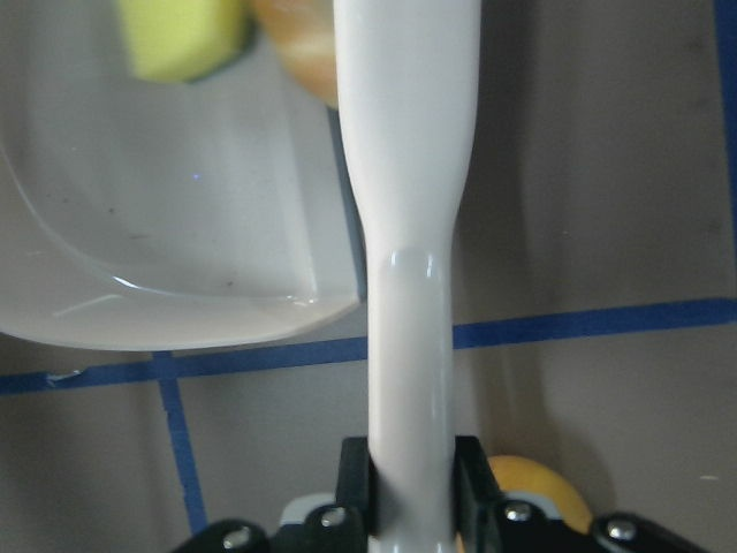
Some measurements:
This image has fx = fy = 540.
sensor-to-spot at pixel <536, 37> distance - 7.4 inches
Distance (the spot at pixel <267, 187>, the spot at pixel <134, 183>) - 2.4 inches
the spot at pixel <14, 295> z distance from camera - 8.1 inches
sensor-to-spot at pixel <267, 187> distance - 8.5 inches
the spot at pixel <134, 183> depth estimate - 9.0 inches
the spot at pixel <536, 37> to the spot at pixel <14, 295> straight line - 8.5 inches
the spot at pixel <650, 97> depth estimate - 7.2 inches
